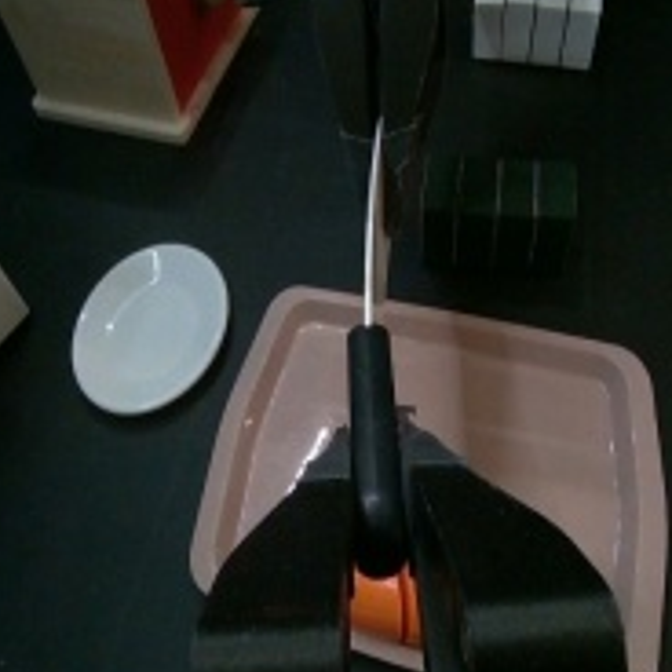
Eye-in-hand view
distance from camera to the white plate at [147, 323], in centimetres? Tell me briefly.
Answer:
35.9 cm, roughly.
What distance is the tray at [578, 451] from the camera at, in centimetres? Tell me briefly.
Answer:
It's about 28.6 cm away.
Need to know if pixel [655, 323] is further from the camera than pixel [158, 9]. Return a boolean.
Answer:
False
